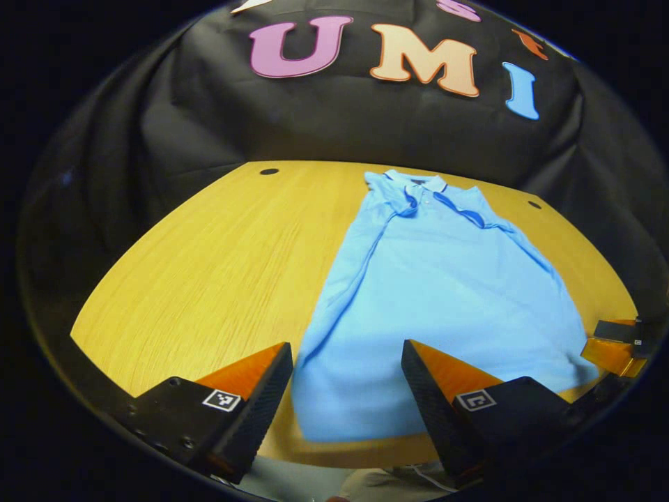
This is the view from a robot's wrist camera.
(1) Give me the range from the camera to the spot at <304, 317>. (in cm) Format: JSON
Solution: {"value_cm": 20.3}
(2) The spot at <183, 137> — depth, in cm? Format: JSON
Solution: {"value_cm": 52.3}
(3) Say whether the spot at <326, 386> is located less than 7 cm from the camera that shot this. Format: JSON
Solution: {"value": false}
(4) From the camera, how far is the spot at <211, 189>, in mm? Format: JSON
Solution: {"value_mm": 453}
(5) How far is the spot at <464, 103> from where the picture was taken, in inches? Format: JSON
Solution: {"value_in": 17.5}
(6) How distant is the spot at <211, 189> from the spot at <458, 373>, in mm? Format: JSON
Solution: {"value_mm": 564}
